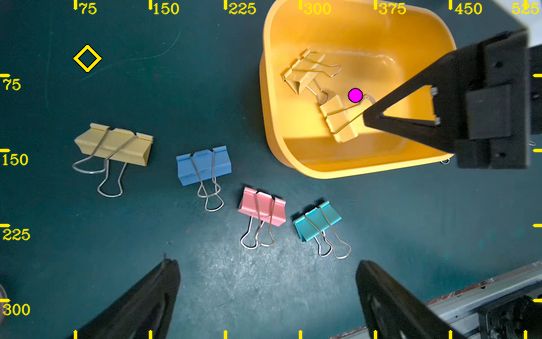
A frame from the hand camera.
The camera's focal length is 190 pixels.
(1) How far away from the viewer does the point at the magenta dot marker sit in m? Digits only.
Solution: 0.26
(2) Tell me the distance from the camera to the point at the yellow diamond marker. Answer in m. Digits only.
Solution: 0.18
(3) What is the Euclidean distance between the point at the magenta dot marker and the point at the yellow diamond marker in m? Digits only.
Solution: 0.30
